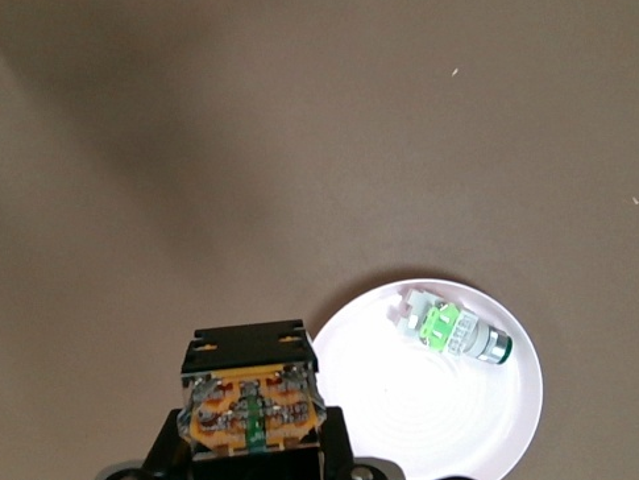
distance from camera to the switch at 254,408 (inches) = 5
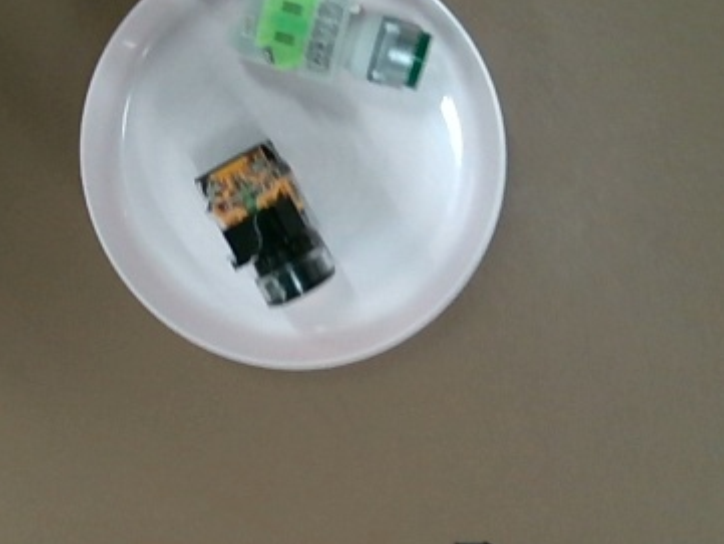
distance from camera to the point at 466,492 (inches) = 15
